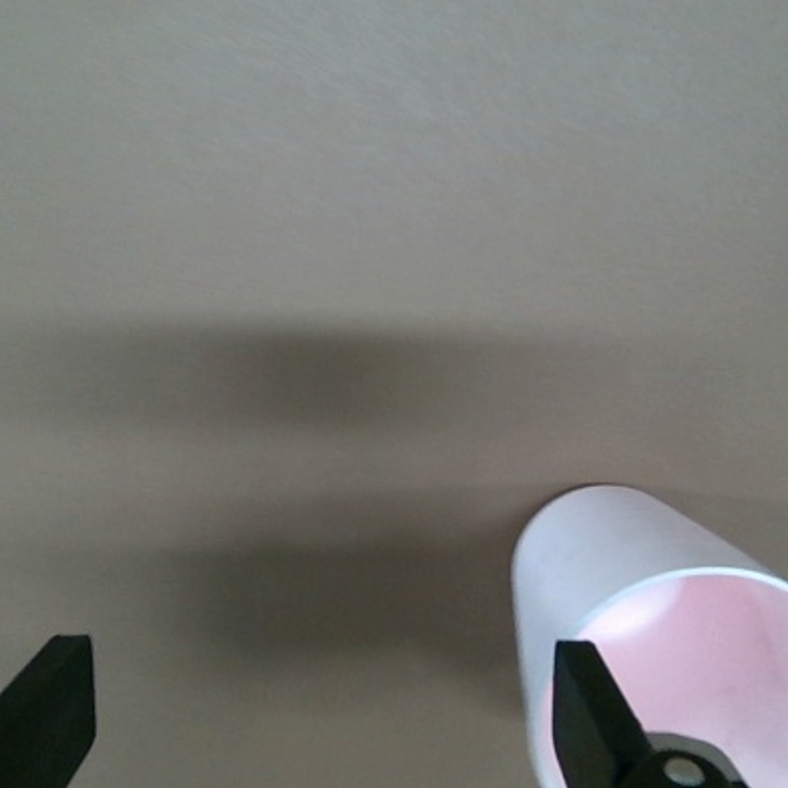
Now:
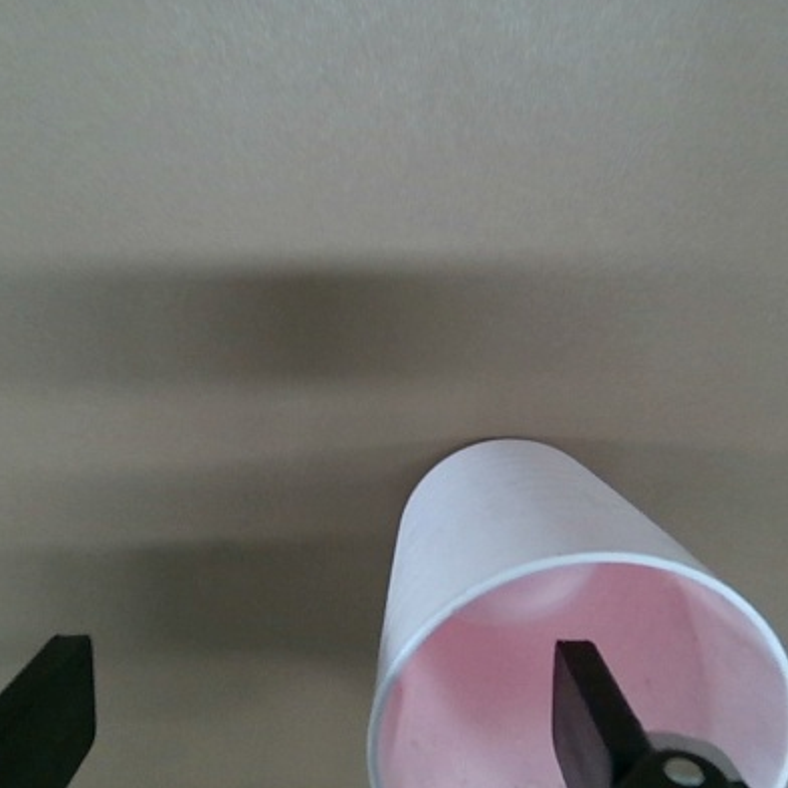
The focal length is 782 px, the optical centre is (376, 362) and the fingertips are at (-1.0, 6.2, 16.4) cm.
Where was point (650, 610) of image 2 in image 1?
[731, 621]
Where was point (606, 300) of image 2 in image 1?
[692, 372]
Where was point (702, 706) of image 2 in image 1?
[775, 712]
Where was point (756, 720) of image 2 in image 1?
out of view
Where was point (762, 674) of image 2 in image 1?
out of view
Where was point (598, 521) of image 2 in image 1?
[686, 547]
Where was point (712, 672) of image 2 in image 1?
[785, 679]
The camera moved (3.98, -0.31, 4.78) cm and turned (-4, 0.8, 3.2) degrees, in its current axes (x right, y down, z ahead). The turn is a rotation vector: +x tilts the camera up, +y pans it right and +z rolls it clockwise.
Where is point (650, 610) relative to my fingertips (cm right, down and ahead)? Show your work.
Same point in image 1: (731, 621)
Lens distortion: small
Corrected for the turn = (731, 621) rotated by (4, -0.8, -3.2) degrees = (723, 541)
Parallax in x = 723 - 650 = 73 px
Pixels from centre = 723 - 376 = 347 px
Depth = (focal length * move right - pixels from centre * move ahead) / parallax = (782 * 3.98 - 347 * 4.78) / 73 = (3112.36 - 1658.66) / 73 = 1453.7 / 73 = 19.9 cm
Right of the camera = (x - centre x) * depth / focal length = (650 - 376) * 19.9 / 782 = 7.0 cm
Down from the camera = (y - centre y) * depth / focal length = (610 - 362) * 19.9 / 782 = 6.3 cm
Offset = (right, down, depth) - fingertips = (7.0, 6.3, 19.9) - (-1.0, 6.2, 16.4) = (8.0, 0.1, 3.5) cm
Between the fingers? no
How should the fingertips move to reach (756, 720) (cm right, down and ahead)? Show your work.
Same point in image 1: out of view, so can't triangulate
Depth by eye ≈ 14.5 cm
Right of the camera = (x - centre x) * depth / focal length = (756 - 376) * 14.5 / 782 = 7.0 cm
Down from the camera = (y - centre y) * depth / focal length = (720 - 362) * 14.5 / 782 = 6.6 cm
Offset = (right, down, depth) - fingertips = (7.0, 6.6, 14.5) - (-1.0, 6.2, 16.4) = (8.0, 0.4, -1.9) cm
Between the fingers? no
